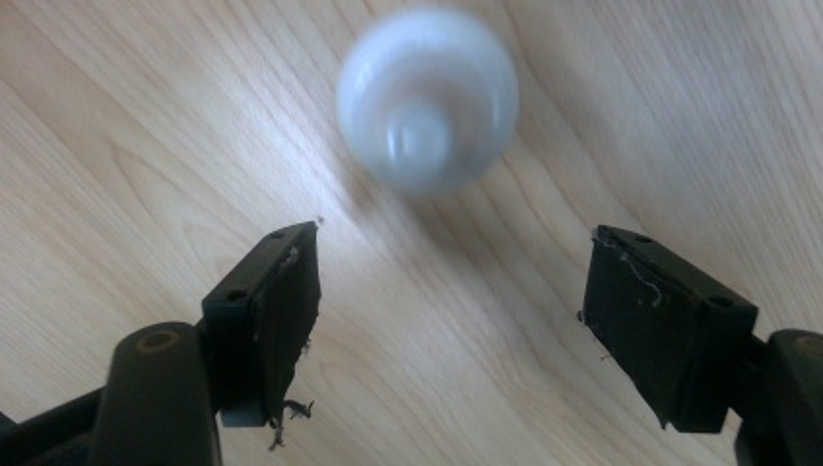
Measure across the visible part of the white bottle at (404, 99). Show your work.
Physical size: about 4.9 cm
Opposite edges: (338, 99), (517, 99)
Apparent size = 517 - 338 = 179 px
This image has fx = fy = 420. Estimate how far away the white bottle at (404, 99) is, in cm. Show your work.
Depth = focal length * physical size / apparent size = 420 * 4.9 / 179 = 11.5 cm
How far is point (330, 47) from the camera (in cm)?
11.4
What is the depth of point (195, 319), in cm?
14.9
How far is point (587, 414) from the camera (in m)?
0.15
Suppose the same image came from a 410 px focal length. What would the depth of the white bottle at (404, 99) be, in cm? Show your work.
Depth = focal length * physical size / apparent size = 410 * 4.9 / 179 = 11.2 cm
